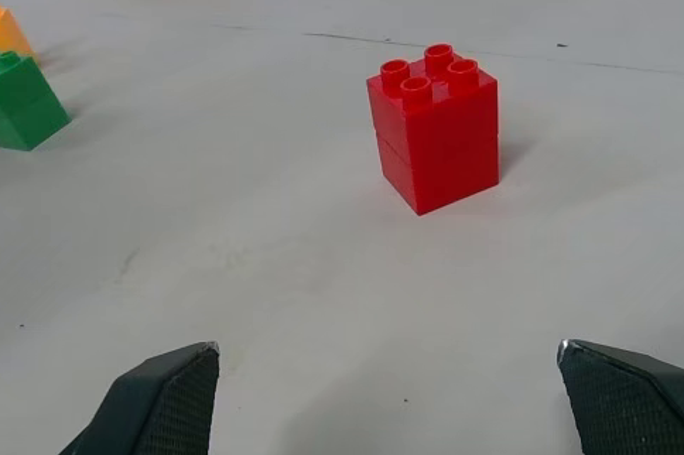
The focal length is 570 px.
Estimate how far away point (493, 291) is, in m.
0.14
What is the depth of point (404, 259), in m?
0.16
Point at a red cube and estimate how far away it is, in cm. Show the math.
Position in the image: (437, 129)
Edge pixels: (425, 52), (453, 202)
Size in pixels = sqrt((453 - 425)^2 + (202 - 52)^2) = 153 px
True size ≈ 4.5 cm
Distance = focal length * true size / size in pixels = 570 * 4.5 / 153 = 16.8 cm
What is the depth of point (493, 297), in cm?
14.2
